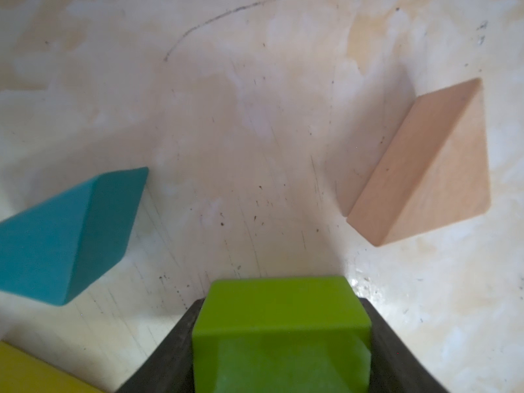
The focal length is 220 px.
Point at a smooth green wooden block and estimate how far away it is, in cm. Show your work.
Location: (281, 333)
Opposite edges: (192, 334), (370, 334)
Apparent span = 370 - 192 = 178 px
Physical span ≈ 5.8 cm
Distance from the camera = focal length * physical span / apparent span = 220 * 5.8 / 178 = 7.2 cm
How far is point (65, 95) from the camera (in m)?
0.081
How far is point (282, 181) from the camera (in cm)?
9.3
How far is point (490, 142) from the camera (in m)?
0.098
